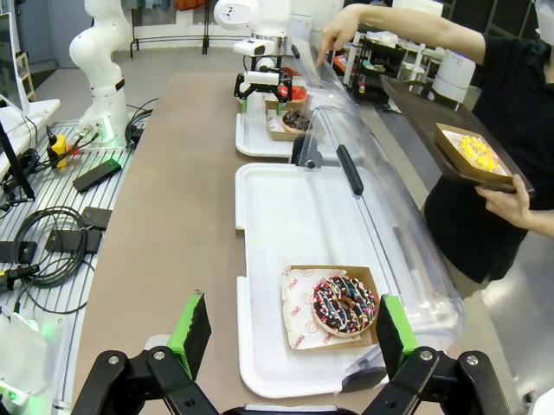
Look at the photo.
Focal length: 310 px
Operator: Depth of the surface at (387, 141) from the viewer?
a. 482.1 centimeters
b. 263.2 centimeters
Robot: b. 263.2 centimeters
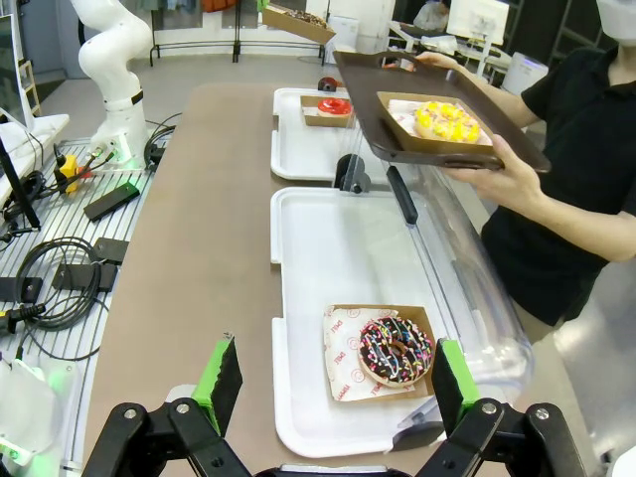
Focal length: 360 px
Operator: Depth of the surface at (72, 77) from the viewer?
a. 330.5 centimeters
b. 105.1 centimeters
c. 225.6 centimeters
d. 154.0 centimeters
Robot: a. 330.5 centimeters
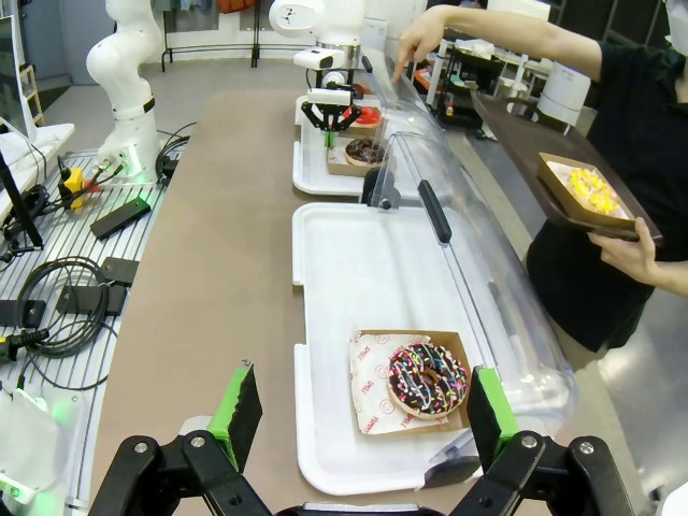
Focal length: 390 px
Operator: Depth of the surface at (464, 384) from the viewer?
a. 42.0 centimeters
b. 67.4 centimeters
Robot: a. 42.0 centimeters
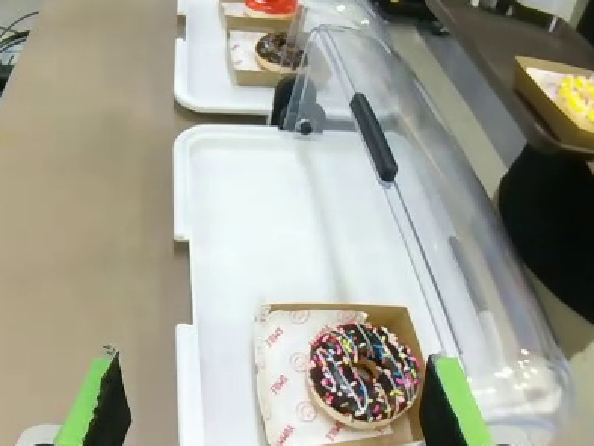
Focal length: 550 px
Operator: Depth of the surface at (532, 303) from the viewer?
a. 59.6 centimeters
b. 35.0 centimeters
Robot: b. 35.0 centimeters
